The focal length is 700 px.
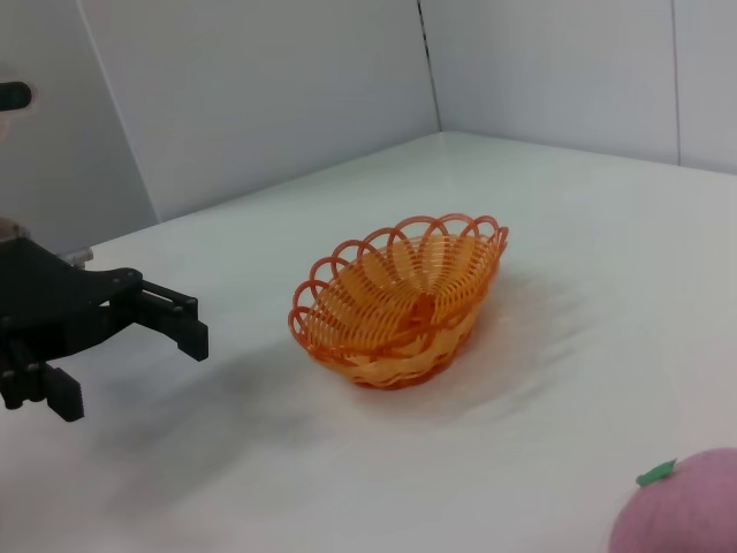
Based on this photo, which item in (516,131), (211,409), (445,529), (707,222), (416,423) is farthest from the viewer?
(516,131)

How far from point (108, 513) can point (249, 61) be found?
597mm

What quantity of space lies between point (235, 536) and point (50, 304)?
13.8 centimetres

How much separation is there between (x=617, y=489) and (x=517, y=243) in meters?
0.271

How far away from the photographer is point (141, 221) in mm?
875

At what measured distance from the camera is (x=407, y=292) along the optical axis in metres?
0.439

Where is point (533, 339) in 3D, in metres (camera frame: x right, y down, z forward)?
(0.090, 0.035, 0.397)

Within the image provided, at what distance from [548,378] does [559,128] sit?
439mm

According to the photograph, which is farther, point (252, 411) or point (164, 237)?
point (164, 237)

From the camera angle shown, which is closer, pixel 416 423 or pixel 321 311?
pixel 416 423

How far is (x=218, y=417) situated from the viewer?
39.5 centimetres

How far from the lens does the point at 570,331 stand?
0.396 m

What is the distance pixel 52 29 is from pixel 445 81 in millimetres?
464

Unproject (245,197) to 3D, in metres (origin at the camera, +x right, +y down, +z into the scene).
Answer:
(-0.157, -0.097, 0.840)

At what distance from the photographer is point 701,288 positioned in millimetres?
408

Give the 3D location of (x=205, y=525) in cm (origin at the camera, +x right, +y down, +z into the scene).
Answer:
(-7.6, 11.1, 31.4)

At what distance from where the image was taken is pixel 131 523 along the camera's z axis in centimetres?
32.7

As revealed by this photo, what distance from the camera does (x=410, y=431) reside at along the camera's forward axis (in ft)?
1.124

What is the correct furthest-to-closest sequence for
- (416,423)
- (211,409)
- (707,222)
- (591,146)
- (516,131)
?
(516,131) → (591,146) → (707,222) → (211,409) → (416,423)

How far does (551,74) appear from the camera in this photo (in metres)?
0.713

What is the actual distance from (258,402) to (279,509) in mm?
96

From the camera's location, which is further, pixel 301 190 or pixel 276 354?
pixel 301 190

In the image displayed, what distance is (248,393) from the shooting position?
0.412m
